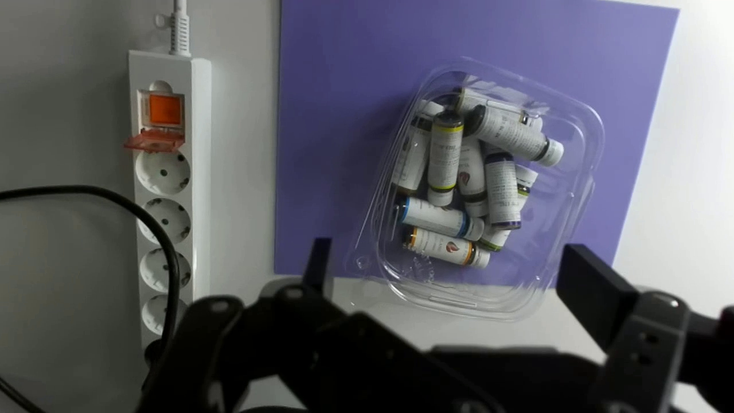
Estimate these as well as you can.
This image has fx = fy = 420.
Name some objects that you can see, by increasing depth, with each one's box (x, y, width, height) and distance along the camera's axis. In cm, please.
1. white power strip: [128, 51, 84, 298]; 30.8 cm
2. small labeled bottle: [428, 111, 36, 95]; 31.8 cm
3. small labeled bottle: [466, 105, 98, 61]; 31.9 cm
4. small labeled bottle: [453, 88, 90, 43]; 33.4 cm
5. small labeled bottle: [484, 145, 37, 85]; 34.5 cm
6. purple paper sheet: [274, 0, 404, 275]; 34.6 cm
7. small labeled bottle: [392, 100, 52, 96]; 34.7 cm
8. small labeled bottle: [458, 137, 31, 80]; 35.4 cm
9. small labeled bottle: [398, 197, 87, 44]; 36.3 cm
10. small labeled bottle: [478, 165, 60, 87]; 37.2 cm
11. small labeled bottle: [403, 227, 87, 41]; 37.3 cm
12. clear plastic container: [345, 58, 259, 263]; 41.6 cm

